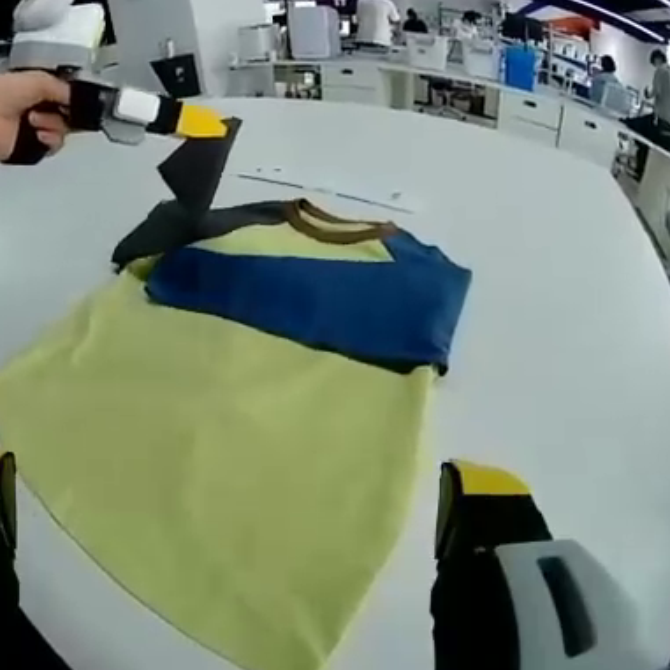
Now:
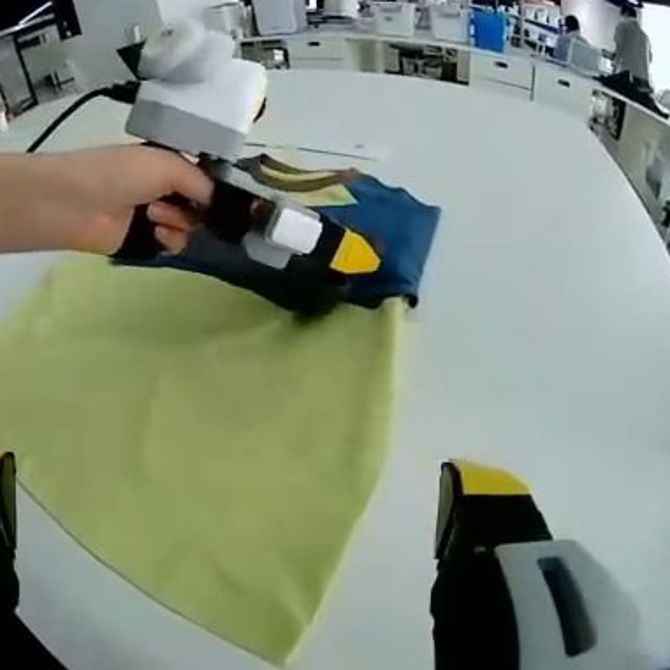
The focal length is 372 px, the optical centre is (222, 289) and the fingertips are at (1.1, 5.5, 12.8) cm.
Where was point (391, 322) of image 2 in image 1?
[421, 391]
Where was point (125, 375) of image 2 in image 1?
[160, 418]
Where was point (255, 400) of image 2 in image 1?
[286, 453]
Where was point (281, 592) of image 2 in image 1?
[303, 630]
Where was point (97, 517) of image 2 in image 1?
[127, 553]
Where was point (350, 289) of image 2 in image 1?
[383, 352]
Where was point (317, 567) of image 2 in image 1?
[338, 610]
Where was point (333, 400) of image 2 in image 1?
[360, 459]
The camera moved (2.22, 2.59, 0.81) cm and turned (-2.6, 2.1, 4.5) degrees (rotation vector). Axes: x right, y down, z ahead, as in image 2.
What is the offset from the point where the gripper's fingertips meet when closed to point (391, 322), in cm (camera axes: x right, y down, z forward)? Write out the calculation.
Same point in image 1: (421, 391)
Lens distortion: too large to triangulate
Estimated depth ≈ 23.2 cm
Right of the camera ≈ 11.4 cm
Down from the camera ≈ 2.2 cm
From the fingertips = (right, down, depth) − fingertips = (11.4, 2.2, 23.2) − (1.1, 5.5, 12.8) = (10.3, -3.3, 10.4) cm
Between the fingers? no
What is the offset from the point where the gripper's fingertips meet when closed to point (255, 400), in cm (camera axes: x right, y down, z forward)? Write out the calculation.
Same point in image 1: (286, 453)
Lens distortion: too large to triangulate
Estimated depth ≈ 22.0 cm
Right of the camera ≈ 2.0 cm
Down from the camera ≈ 6.8 cm
From the fingertips = (right, down, depth) − fingertips = (2.0, 6.8, 22.0) − (1.1, 5.5, 12.8) = (0.9, 1.3, 9.2) cm
Between the fingers? no
